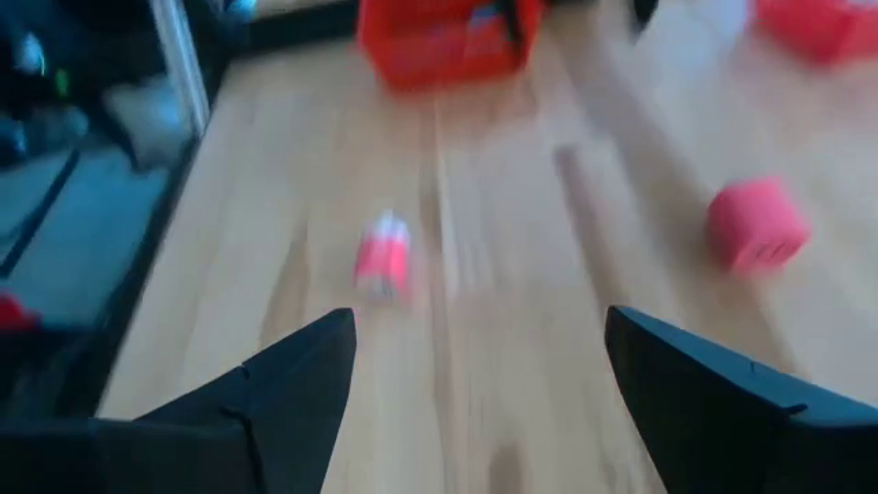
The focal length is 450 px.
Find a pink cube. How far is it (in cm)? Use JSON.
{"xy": [757, 227], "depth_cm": 23.3}
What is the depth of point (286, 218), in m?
0.35
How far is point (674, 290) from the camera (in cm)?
25.7
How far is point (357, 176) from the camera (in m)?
0.36
